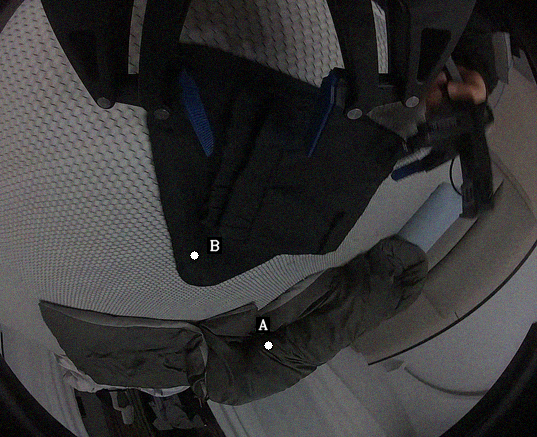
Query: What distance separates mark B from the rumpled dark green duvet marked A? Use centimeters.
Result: About 58.9 centimetres.
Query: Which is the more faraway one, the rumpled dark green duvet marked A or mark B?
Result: The farther one is the rumpled dark green duvet marked A.
